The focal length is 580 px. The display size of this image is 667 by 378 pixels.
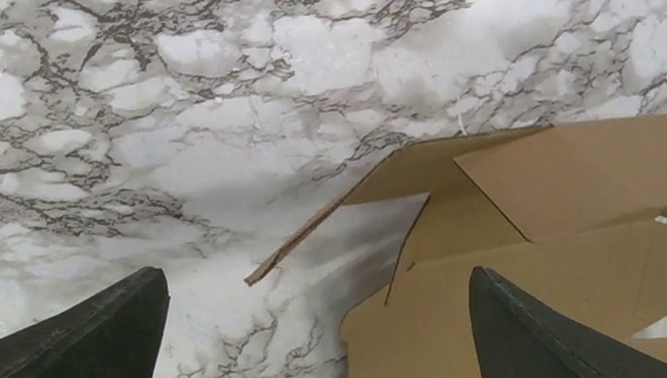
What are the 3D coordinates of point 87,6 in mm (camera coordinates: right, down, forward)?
(-110, -82, 263)

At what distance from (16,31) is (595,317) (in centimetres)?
37.8

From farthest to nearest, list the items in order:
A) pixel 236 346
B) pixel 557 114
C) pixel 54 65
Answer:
pixel 557 114 > pixel 236 346 > pixel 54 65

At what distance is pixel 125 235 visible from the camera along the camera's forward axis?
27.5cm

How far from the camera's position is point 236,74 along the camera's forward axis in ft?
0.960

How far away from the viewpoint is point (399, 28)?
33.0 cm

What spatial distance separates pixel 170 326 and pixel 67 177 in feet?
0.281

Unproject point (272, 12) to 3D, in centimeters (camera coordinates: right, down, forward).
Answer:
(-3.1, -9.0, 29.9)

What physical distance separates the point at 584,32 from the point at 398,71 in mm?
150

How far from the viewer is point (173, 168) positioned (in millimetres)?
282

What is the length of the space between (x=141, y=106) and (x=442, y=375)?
0.231m

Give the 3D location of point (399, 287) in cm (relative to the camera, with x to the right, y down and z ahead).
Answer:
(3.8, 5.6, 32.7)

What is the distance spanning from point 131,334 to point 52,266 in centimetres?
16.2

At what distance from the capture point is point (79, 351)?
9.8 cm

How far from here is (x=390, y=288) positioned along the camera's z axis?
32.7 cm

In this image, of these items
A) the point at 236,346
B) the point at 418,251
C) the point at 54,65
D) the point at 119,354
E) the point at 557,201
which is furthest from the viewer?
the point at 418,251

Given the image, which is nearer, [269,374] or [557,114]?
[269,374]

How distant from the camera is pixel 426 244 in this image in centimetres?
32.1

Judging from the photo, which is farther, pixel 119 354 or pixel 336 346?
pixel 336 346

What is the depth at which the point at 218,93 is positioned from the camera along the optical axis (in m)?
0.290

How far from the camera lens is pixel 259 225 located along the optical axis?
301 millimetres

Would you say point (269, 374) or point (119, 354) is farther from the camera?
point (269, 374)

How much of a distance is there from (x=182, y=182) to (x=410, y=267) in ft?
0.432
